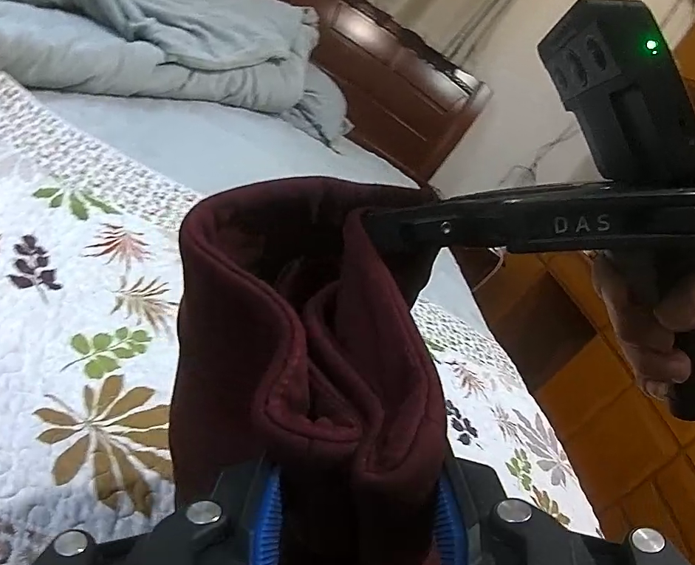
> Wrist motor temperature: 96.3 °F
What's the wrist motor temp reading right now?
The wrist motor temperature reads 96.3 °F.
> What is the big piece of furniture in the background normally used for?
Sleeping on
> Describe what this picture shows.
A gripper holds a folded piece of maroon fabric over a bed with a leaf-patterned cover, while a second hand-held gripper pinches the fabric from the right.
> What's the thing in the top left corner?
A rumpled grey duvet
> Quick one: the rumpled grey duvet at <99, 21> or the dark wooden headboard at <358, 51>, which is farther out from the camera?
the dark wooden headboard
